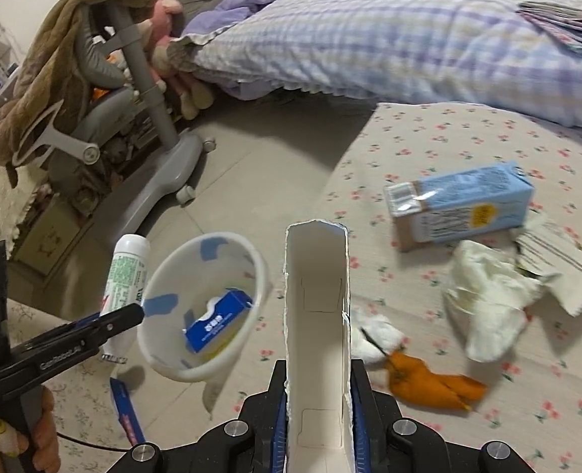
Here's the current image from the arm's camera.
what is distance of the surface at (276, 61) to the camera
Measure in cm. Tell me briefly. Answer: Somewhere near 75.7cm.
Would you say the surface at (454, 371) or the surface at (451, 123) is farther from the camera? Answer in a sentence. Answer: It's the surface at (451, 123).
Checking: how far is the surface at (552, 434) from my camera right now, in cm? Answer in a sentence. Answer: The depth is 11.3cm.
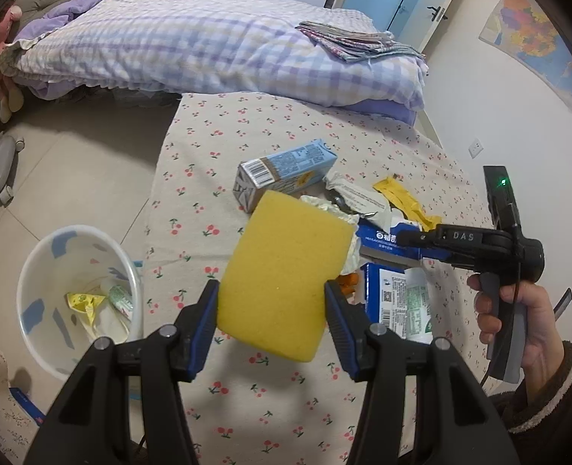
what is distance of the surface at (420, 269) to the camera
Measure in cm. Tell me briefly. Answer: Somewhere near 24.0cm.
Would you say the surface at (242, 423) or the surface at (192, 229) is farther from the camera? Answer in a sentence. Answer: It's the surface at (192, 229).
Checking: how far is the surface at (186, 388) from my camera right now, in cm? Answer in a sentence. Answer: The depth is 15.8cm.
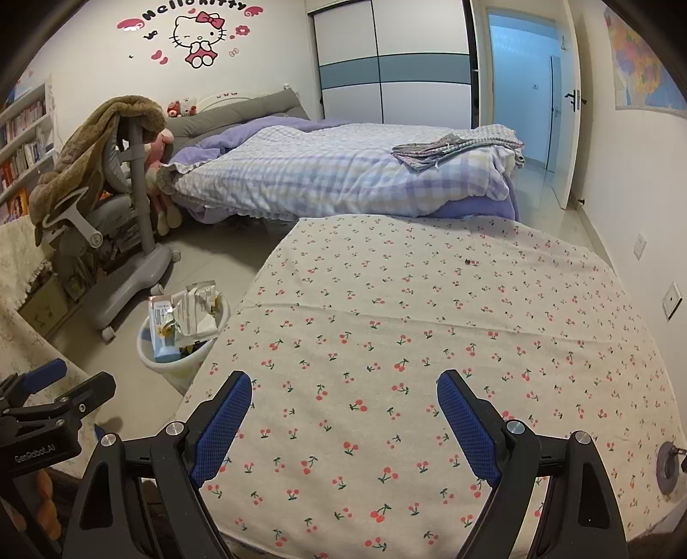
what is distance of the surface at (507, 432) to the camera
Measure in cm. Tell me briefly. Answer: Somewhere near 6.4cm.
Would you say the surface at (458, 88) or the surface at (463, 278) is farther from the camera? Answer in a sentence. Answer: It's the surface at (458, 88).
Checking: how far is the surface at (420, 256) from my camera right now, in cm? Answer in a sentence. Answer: The depth is 43.0cm.
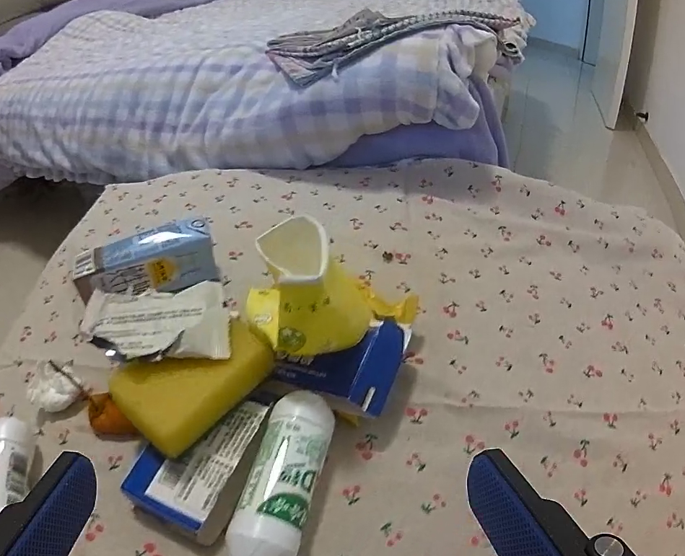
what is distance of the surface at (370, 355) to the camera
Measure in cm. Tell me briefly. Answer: Somewhere near 25.9cm.
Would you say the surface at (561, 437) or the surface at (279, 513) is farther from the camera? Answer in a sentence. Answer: It's the surface at (561, 437).
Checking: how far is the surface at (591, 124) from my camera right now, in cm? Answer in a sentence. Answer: The depth is 179.3cm.
